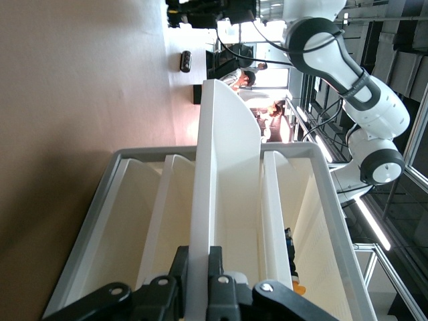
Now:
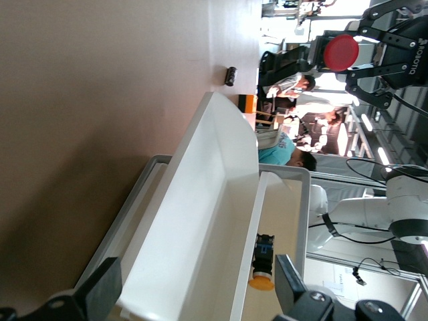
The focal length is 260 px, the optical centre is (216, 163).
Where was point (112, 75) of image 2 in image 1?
[45, 25]
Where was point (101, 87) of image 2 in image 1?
[29, 40]
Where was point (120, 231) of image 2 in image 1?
[85, 260]
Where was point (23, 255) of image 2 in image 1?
out of view
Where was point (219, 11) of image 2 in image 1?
out of view
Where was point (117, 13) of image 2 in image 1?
out of view
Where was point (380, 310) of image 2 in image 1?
on the gripper
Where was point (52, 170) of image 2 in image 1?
out of view
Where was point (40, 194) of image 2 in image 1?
out of view
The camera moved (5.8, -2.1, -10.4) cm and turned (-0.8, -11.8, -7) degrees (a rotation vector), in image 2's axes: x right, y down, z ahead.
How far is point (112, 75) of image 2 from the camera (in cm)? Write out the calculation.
Same point in image 1: (45, 25)
Lens distortion: small
Corrected for the turn = (45, 25) rotated by (0.8, 11.8, 7) degrees = (128, 19)
Disparity in y = 19 − 75 = -56 px
Pixels from centre = 19 − 163 = -144 px
Depth = (focal length × move down − pixels from centre × move ahead) ÷ disparity = (260 × (-2.1) − (-144) × (-10.4)) ÷ (-56) = (-546 − 1497.6) ÷ (-56) = -2043.6 ÷ (-56) = 36.5 cm
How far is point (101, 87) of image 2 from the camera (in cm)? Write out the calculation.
Same point in image 1: (29, 40)
Lens distortion: small
Corrected for the turn = (29, 40) rotated by (0.8, 11.8, 7) degrees = (114, 32)
Disparity in y = 32 − 87 = -55 px
Pixels from centre = 32 − 163 = -131 px
Depth = (focal length × move down − pixels from centre × move ahead) ÷ disparity = (260 × (-2.1) − (-131) × (-10.4)) ÷ (-55) = (-546 − 1362.4) ÷ (-55) = -1908.4 ÷ (-55) = 34.7 cm
